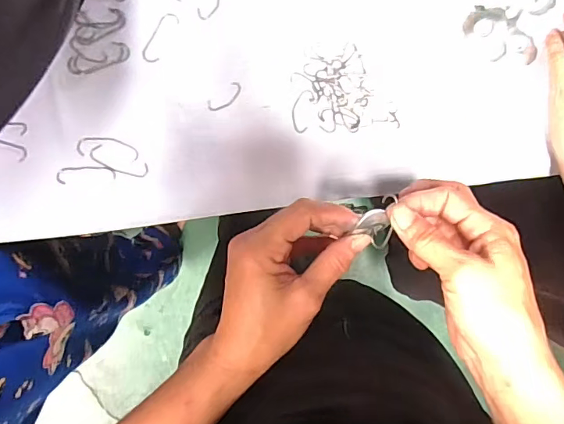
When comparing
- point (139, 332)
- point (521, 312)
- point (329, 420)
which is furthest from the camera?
point (139, 332)

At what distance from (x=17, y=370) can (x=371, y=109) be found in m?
0.361

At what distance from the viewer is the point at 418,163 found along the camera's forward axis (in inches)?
15.70

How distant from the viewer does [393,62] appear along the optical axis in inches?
15.47

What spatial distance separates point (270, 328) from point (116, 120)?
9.34 inches

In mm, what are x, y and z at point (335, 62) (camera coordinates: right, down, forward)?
(46, -128, 392)

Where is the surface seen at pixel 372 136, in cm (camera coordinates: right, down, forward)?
(7.9, -6.6, 39.7)

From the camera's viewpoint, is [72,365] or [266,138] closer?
[266,138]

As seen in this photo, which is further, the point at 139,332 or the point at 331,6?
the point at 139,332

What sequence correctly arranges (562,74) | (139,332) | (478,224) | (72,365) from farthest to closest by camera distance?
(139,332), (72,365), (562,74), (478,224)

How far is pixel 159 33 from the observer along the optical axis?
1.283 feet

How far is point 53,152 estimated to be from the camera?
39.8 centimetres

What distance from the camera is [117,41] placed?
392 mm

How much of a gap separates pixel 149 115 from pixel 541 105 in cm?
34.0

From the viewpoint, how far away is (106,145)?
399mm

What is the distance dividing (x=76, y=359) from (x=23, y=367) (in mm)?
128

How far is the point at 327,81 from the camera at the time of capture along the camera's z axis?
394mm

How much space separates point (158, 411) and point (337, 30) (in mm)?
321

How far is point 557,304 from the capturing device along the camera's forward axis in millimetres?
476

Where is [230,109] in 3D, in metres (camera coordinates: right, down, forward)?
(-0.044, -0.087, 0.397)

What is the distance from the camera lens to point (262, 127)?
39.8 centimetres

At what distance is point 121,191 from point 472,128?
1.018 ft
